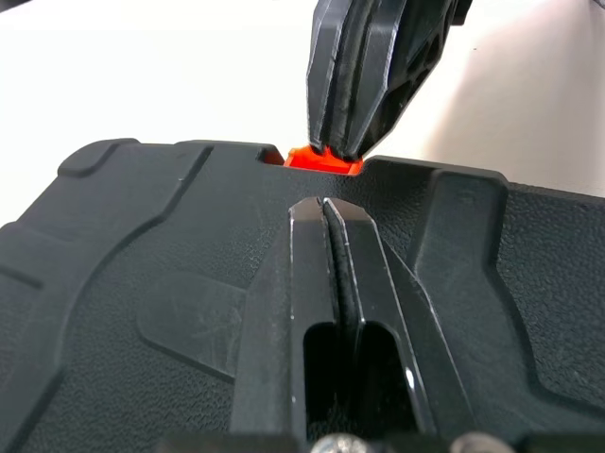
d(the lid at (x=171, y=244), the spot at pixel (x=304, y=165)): 2.3 inches
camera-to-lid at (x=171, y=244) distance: 5.1 inches
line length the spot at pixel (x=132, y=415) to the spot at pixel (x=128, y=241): 2.5 inches
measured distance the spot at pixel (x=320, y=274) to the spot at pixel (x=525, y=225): 2.8 inches
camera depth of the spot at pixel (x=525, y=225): 4.1 inches
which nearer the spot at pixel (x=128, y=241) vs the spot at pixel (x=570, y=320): the spot at pixel (x=570, y=320)
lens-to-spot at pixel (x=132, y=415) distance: 3.7 inches
